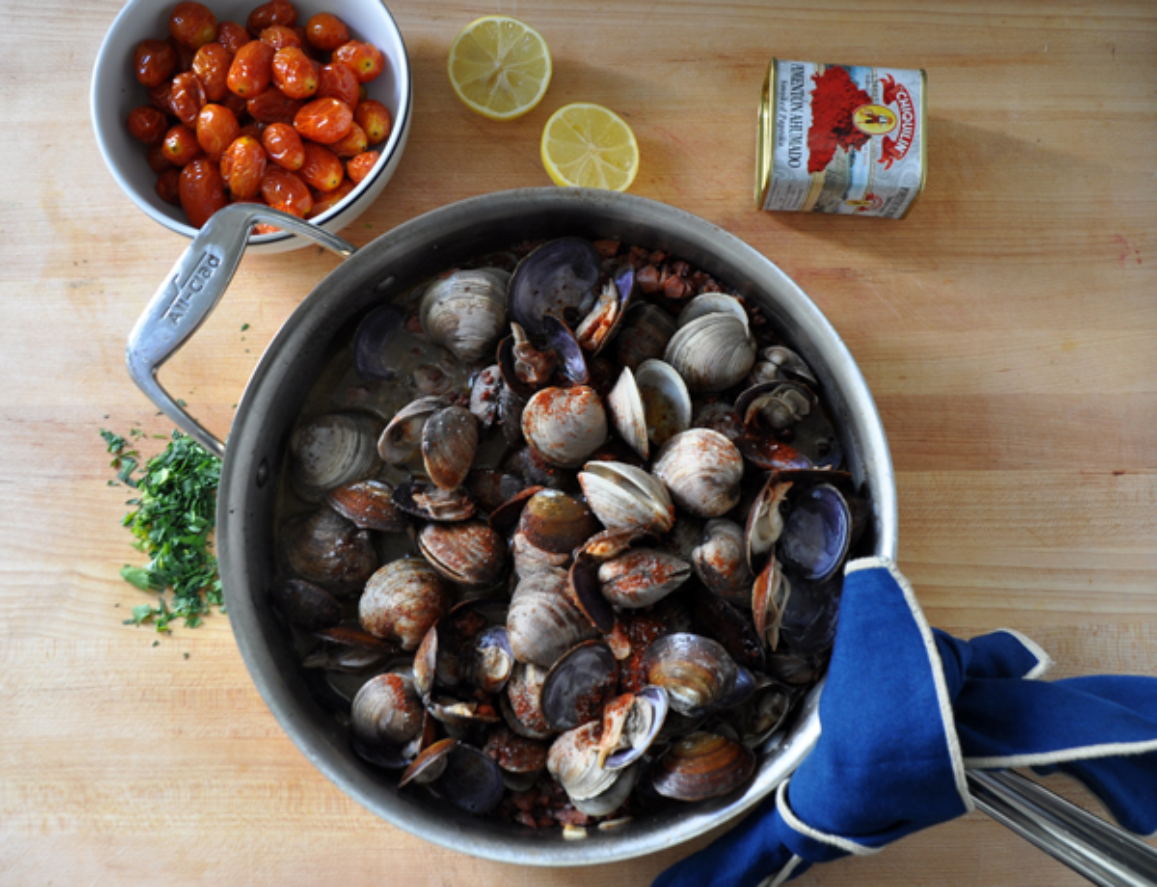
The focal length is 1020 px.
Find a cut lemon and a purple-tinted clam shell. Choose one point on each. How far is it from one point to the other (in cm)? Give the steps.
Cut lemon: at (500, 66), depth ≈ 57.1 cm
Purple-tinted clam shell: at (554, 284), depth ≈ 52.7 cm
Difference in the image plane ≈ 13.3 cm
Depth difference = 57.1 − 52.7 = 4.4 cm
Total distance = √(difference in the image plane² + depth difference²) = √(13.3² + 4.4²) = 14.0 cm
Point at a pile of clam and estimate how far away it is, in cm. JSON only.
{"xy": [565, 538], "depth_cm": 49.3}
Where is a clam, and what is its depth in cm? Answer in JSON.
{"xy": [702, 768], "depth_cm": 47.5}
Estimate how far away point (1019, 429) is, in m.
0.572
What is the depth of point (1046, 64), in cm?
59.7
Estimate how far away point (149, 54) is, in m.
0.545
